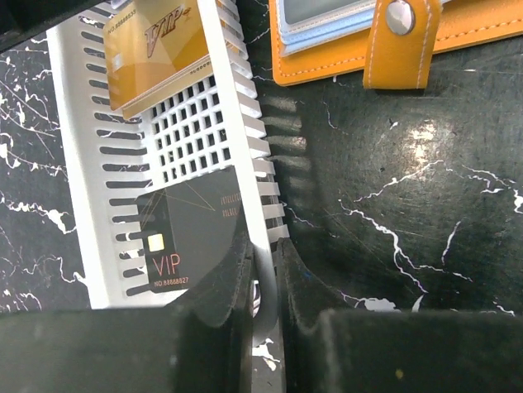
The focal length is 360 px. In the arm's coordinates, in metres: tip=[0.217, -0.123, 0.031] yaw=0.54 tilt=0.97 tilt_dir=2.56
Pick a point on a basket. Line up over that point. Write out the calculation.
Basket: pixel (196, 136)
Where the gripper would land: (288, 238)
Gap right in the picture ≈ -0.052 m
Gap up in the picture ≈ 0.050 m
Picture right, in the arm's axes = (cos(yaw), sin(yaw)) = (cos(0.54), sin(0.54)) = (0.858, 0.514)
Picture up, in the arm's axes = (-sin(yaw), cos(yaw)) = (-0.514, 0.858)
Move = gap right * picture right + gap up * picture up = -0.052 * (0.858, 0.514) + 0.050 * (-0.514, 0.858) = (-0.070, 0.016) m
Goal = tip + move = (0.217, -0.123) + (-0.070, 0.016) = (0.147, -0.107) m
Distance to move = sqrt((-0.070)^2 + 0.016^2) = 0.072 m
Lined up already (within 0.02 m)? 0.072 >= 0.02, so no
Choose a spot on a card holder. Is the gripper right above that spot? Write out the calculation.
Card holder: pixel (473, 22)
Where the gripper would land: (288, 238)
Gap right in the picture ≈ 0.075 m
Gap up in the picture ≈ 0.079 m
Picture right, in the arm's axes = (cos(yaw), sin(yaw)) = (cos(0.54), sin(0.54)) = (0.858, 0.514)
Picture up, in the arm's axes = (-sin(yaw), cos(yaw)) = (-0.514, 0.858)
Move = gap right * picture right + gap up * picture up = 0.075 * (0.858, 0.514) + 0.079 * (-0.514, 0.858) = (0.024, 0.106) m
Goal = tip + move = (0.217, -0.123) + (0.024, 0.106) = (0.241, -0.017) m
Distance to move = sqrt(0.024^2 + 0.106^2) = 0.109 m
Lined up (within 0.02 m)? 0.109 >= 0.02, so no
